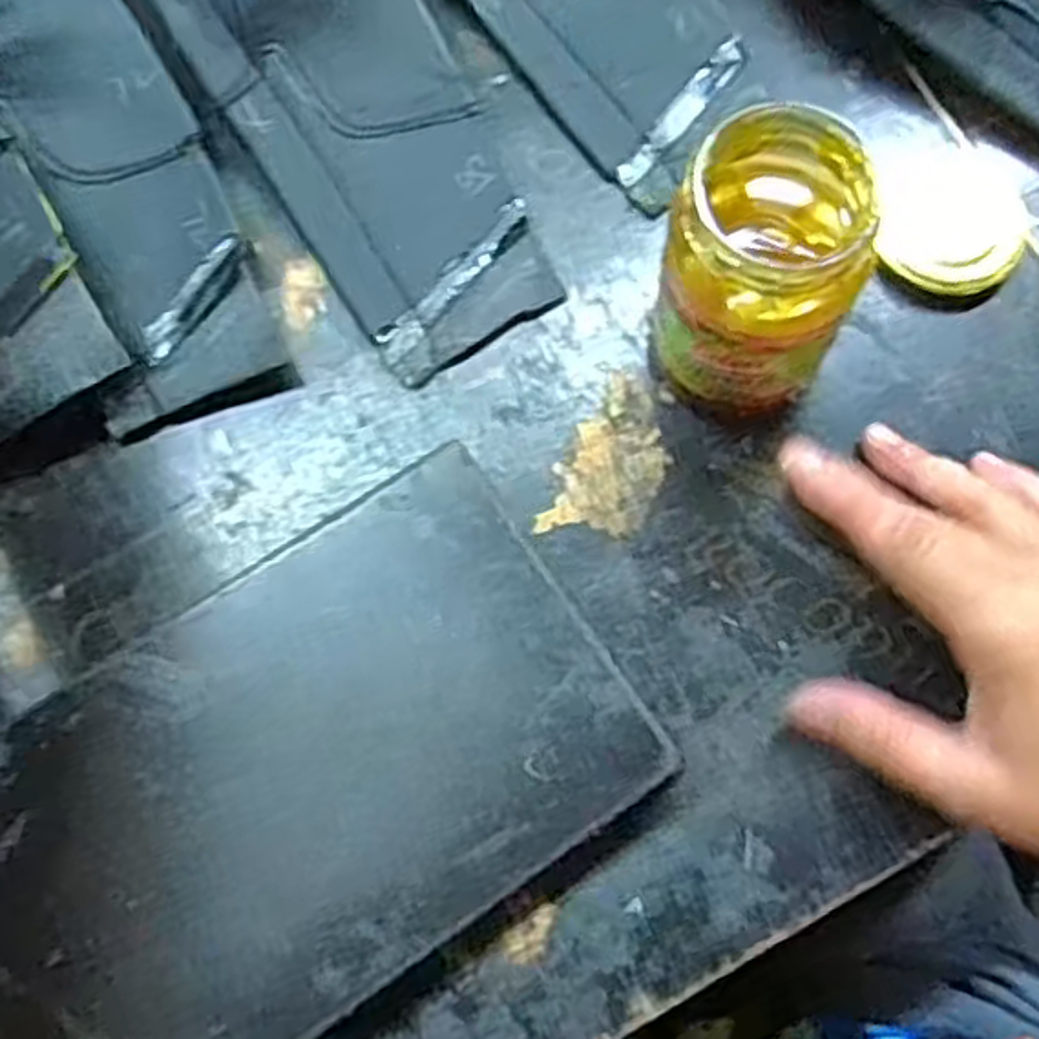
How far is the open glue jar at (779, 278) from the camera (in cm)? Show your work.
Edge pixels: (760, 103), (760, 414)
Physical span ~ 9.9 cm
Span in the image = 414 - 103 = 311 px
Focal length ~ 1090 px
Distance = focal length * physical span / span in the image = 1090 * 9.9 / 311 = 34.7 cm
